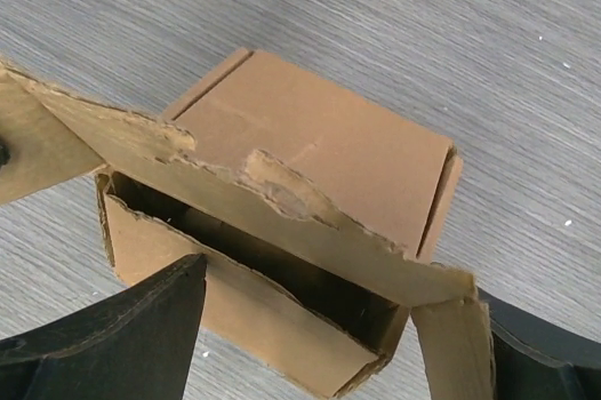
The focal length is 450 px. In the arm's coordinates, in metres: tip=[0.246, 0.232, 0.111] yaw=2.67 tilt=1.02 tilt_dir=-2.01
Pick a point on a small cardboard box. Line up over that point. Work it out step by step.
Small cardboard box: pixel (309, 322)
Where the gripper would land: (311, 270)
Error right in the image ≈ 0.000 m
Error up in the image ≈ -0.017 m
Image right, in the arm's axes = (cos(yaw), sin(yaw)) = (cos(2.67), sin(2.67)) = (-0.891, 0.454)
Image up, in the arm's axes = (-sin(yaw), cos(yaw)) = (-0.454, -0.891)
Move = error right × image right + error up × image up = 0.000 × (-0.891, 0.454) + (-0.017) × (-0.454, -0.891) = (0.008, 0.015) m
New position = tip + move = (0.246, 0.232) + (0.008, 0.015) = (0.254, 0.247) m
Length of the move = √(0.008² + 0.015²) = 0.017 m
Lined up before the move (within 0.02 m)? 0.017 < 0.02, so yes
